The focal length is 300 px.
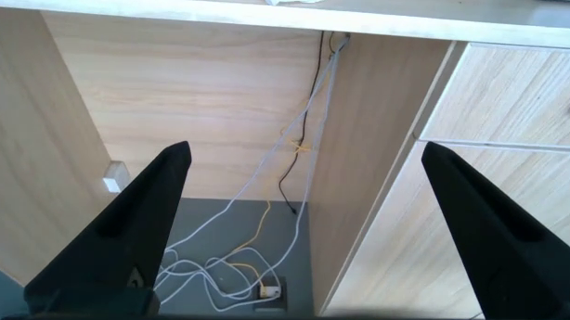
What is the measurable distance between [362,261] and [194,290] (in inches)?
26.13

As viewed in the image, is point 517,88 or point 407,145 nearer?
point 517,88

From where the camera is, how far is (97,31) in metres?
0.781

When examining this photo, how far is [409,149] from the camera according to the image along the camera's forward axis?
15.19 inches

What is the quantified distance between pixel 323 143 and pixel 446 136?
0.604 m

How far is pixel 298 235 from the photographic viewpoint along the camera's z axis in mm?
1161

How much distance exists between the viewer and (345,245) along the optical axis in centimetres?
66.4

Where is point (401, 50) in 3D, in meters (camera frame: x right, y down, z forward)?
(0.162, -0.151, 0.426)

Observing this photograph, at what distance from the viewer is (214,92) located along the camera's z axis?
0.901m

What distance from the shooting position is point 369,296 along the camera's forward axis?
74.6 centimetres

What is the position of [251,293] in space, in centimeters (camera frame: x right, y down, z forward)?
(-11.1, 44.6, 102.6)

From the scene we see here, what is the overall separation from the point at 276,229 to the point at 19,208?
2.478 ft

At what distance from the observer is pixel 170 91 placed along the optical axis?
0.901 metres

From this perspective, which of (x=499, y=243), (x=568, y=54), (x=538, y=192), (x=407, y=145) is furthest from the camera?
(x=538, y=192)

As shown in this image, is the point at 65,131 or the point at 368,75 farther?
the point at 65,131

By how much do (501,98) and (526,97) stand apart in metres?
0.026

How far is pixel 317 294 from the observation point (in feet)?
3.164

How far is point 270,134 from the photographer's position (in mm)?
1011

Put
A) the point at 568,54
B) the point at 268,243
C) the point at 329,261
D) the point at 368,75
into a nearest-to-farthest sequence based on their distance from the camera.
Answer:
the point at 568,54 → the point at 368,75 → the point at 329,261 → the point at 268,243

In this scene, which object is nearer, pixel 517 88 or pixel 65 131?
pixel 517 88

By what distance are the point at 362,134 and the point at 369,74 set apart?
0.110 meters

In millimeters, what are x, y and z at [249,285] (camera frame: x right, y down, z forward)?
(-119, 425, 1042)

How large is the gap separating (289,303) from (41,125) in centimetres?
86.9
